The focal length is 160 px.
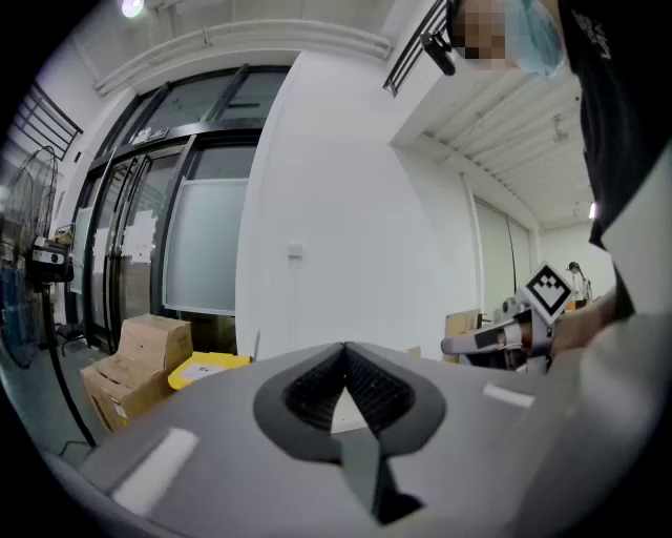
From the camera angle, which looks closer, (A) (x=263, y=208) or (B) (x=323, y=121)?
(A) (x=263, y=208)

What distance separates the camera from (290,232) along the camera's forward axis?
3.222 feet

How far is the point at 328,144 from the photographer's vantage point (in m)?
1.094

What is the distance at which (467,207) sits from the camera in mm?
1497

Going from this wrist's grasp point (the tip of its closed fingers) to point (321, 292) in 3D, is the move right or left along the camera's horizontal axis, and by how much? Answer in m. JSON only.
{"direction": "left", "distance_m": 0.114}

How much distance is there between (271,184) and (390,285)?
1.108 meters

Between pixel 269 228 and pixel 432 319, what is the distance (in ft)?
4.802

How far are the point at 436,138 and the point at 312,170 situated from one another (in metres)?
1.433

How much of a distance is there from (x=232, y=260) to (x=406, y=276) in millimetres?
1417

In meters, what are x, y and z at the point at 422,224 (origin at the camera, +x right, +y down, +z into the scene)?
(0.735, -0.387, 1.265)

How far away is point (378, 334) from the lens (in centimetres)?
108.7

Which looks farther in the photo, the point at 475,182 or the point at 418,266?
the point at 475,182

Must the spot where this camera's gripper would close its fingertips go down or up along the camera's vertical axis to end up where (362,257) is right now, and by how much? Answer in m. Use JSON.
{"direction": "up", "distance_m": 0.127}

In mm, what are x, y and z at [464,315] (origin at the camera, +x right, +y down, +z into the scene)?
(1289, 483, 1335)

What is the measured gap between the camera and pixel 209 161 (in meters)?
1.168

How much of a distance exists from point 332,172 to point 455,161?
1532 millimetres

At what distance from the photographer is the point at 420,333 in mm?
1186

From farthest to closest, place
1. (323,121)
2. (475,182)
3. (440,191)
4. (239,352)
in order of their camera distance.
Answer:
(475,182), (440,191), (323,121), (239,352)

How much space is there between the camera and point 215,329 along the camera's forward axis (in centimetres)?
127.9

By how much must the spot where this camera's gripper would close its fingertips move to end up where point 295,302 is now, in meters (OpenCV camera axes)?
(-0.275, 0.157, 0.851)

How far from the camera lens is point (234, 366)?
68.9 centimetres

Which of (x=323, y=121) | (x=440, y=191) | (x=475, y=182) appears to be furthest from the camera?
(x=475, y=182)

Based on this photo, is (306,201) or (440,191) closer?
(306,201)

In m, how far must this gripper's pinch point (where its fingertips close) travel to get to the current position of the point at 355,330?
1.012

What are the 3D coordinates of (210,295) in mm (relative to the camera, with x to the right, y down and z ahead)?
(-1071, 229, 1112)

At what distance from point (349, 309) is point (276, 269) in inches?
21.16

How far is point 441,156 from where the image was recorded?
4.510ft
